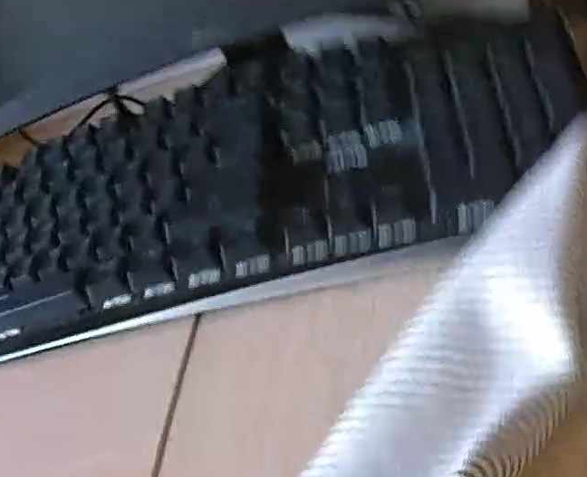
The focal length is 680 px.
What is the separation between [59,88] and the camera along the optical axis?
33.7 centimetres

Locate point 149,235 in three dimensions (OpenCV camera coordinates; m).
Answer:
(-0.068, -0.003, 0.312)

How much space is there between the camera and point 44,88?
337mm

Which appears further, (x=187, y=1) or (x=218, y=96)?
(x=218, y=96)

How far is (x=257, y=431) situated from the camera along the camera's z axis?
249mm

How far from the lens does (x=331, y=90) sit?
13.02 inches

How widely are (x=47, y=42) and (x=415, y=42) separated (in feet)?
0.62

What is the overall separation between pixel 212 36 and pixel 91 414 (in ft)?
0.60

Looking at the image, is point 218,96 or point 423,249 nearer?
point 423,249

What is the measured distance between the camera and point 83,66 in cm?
33.0

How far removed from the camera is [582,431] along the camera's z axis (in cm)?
20.1

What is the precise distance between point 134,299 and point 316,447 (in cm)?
11.3

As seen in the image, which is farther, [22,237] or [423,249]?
[22,237]

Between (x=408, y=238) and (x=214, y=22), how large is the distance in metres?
0.14

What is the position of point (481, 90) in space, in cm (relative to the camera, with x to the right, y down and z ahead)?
(8.4, -7.1, 29.7)

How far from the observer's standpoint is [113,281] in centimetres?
30.2

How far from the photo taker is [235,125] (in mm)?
341

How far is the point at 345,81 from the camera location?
1.082 feet

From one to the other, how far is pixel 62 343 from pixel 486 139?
21.5 centimetres

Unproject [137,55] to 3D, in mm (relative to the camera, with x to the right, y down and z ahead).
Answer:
(-81, -94, 326)

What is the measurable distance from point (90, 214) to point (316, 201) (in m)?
0.12
